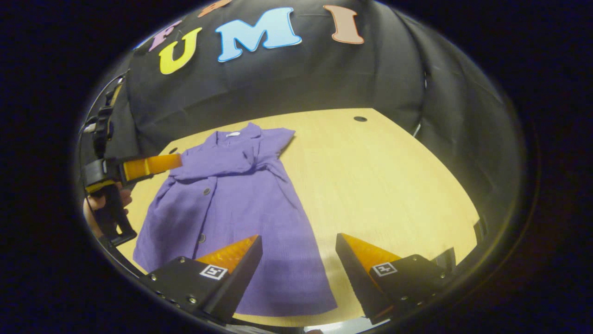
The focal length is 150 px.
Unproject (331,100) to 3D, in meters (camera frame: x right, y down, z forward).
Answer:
(0.153, -0.349, 0.577)

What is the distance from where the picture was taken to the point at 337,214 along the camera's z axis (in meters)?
0.24

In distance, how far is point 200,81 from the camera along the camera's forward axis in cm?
45.7

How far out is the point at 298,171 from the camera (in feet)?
1.07

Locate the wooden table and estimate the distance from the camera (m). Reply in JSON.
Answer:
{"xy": [380, 185], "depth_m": 0.264}

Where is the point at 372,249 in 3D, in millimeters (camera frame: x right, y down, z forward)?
(66, 78, 101)

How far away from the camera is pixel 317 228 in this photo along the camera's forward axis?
222mm

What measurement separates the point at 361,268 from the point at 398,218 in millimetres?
184

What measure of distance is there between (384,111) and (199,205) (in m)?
0.84

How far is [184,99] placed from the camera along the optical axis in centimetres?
50.0

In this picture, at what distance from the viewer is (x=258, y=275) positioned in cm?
16.1

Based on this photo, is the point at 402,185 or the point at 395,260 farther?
the point at 402,185

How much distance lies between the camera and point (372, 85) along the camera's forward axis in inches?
19.94

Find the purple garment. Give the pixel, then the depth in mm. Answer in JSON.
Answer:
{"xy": [231, 204], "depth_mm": 268}

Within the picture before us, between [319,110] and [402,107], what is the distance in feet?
1.45

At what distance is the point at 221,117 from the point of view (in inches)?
23.79

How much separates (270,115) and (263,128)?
0.14m

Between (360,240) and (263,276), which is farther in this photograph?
(263,276)

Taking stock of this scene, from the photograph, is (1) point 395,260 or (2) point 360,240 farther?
(2) point 360,240
